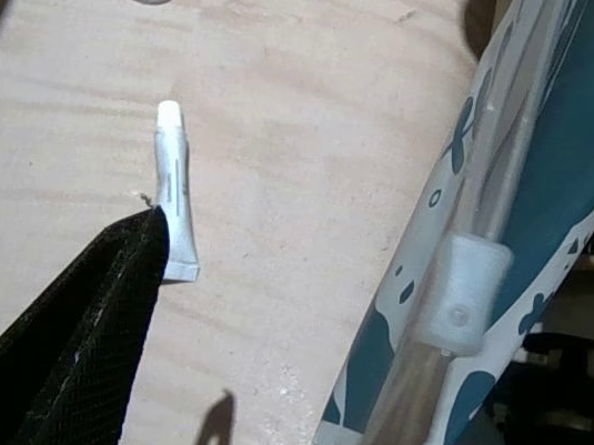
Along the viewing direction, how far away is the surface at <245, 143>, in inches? 11.8in from the camera.
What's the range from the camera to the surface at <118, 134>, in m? The camera is 0.302m from the surface at <118, 134>.
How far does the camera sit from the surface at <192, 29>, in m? Somewhere near 0.322m.
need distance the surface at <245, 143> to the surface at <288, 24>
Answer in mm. Close to 62mm.
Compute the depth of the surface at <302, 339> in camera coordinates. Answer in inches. Roughly 10.6in from the viewpoint.
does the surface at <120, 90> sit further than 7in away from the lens Yes
